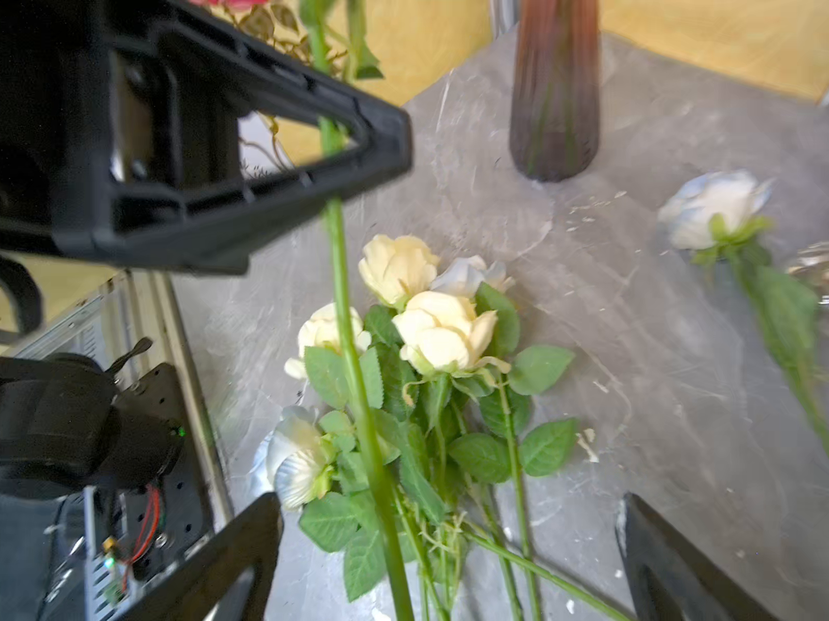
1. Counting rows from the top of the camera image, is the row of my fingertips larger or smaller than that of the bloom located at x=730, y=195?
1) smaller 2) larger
2
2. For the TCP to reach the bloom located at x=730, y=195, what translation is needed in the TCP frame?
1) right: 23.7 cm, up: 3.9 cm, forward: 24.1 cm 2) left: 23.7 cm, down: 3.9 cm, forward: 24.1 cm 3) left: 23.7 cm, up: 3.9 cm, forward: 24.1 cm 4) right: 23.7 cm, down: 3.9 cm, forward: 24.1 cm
1
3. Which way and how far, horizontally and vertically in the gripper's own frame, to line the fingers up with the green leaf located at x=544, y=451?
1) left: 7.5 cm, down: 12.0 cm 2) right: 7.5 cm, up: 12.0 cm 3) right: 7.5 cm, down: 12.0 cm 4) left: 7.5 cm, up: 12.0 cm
3
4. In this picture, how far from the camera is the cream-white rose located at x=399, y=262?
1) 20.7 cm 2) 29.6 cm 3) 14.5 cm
2
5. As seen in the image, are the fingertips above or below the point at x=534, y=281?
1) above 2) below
2
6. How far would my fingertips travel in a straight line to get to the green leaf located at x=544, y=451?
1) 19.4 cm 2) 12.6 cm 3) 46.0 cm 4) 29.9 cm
1
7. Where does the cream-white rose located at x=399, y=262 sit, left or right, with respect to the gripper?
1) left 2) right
1
